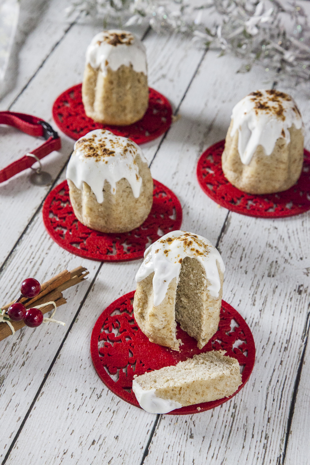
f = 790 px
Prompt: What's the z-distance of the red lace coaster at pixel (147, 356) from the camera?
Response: 19.7 in

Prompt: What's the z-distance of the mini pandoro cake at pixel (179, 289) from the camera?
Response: 19.9 in

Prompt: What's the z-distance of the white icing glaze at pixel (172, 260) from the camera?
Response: 18.9 in

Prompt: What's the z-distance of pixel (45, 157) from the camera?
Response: 25.8 in

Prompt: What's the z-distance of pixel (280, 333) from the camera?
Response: 20.8 in

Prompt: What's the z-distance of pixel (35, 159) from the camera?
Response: 25.0 in

